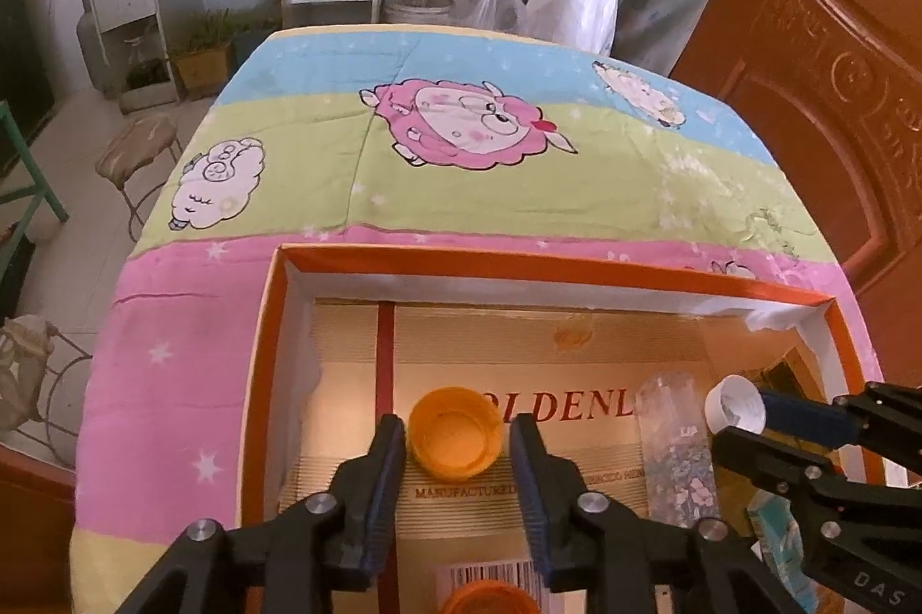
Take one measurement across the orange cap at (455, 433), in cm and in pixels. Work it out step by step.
Real size ≈ 3.0 cm
Opposite edges: (453, 385), (457, 481)
Size in the image = √((457 - 453)² + (481 - 385)²) = 96 px
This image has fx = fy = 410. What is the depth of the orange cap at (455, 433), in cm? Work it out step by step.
Depth = focal length · real size / size in the image = 410 · 3.0 / 96 = 12.8 cm
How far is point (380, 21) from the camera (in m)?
1.180
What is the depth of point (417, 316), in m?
0.152
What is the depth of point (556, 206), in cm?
20.2
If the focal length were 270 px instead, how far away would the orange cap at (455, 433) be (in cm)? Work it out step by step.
Depth = focal length · real size / size in the image = 270 · 3.0 / 96 = 8.4 cm
